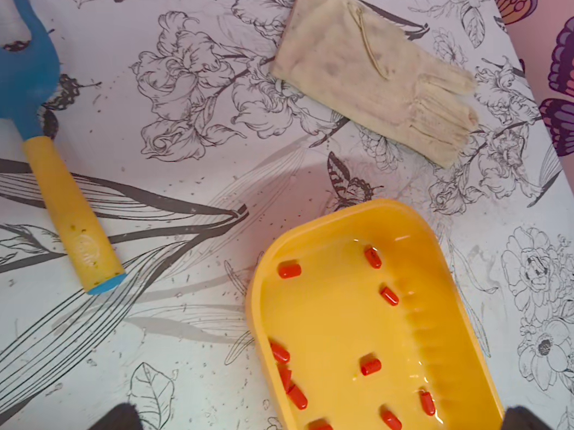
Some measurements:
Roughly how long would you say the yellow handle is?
~10.3 cm
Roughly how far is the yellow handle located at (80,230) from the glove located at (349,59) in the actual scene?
~29.5 cm
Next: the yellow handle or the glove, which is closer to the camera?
the yellow handle
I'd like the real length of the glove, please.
~23.9 cm
